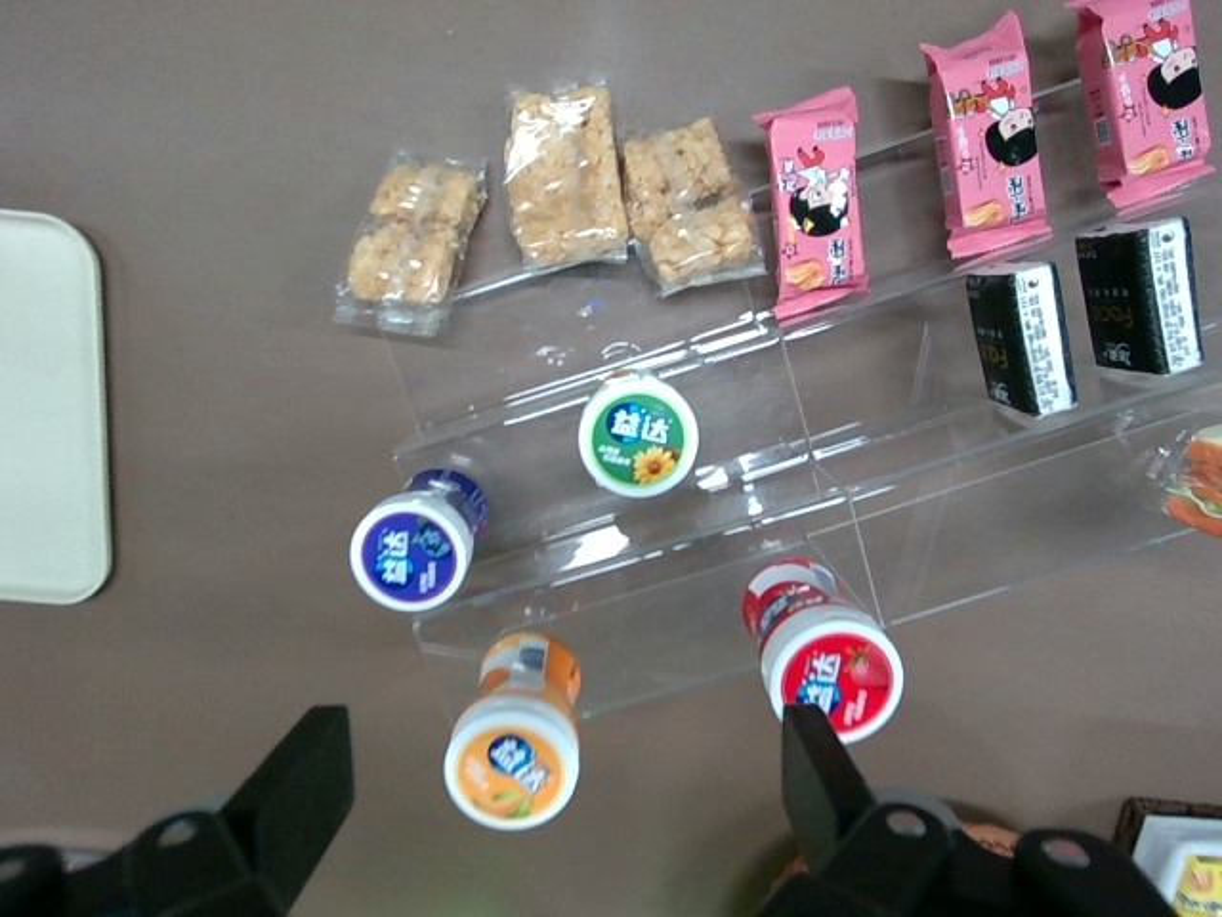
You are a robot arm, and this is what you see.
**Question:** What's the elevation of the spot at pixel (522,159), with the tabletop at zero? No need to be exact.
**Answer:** Its height is 26 millimetres.

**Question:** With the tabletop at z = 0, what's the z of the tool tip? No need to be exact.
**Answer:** The drop is 361 millimetres.

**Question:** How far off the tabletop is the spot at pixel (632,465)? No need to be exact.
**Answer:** It's 171 millimetres up.

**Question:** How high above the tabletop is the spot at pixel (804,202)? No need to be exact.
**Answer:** Its height is 68 millimetres.

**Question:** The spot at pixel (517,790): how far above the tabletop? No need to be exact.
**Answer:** It's 234 millimetres up.

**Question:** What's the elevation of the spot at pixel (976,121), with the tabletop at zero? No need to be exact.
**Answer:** Its height is 67 millimetres.

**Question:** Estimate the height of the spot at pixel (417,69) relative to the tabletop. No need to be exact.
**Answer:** Its height is 0 millimetres.

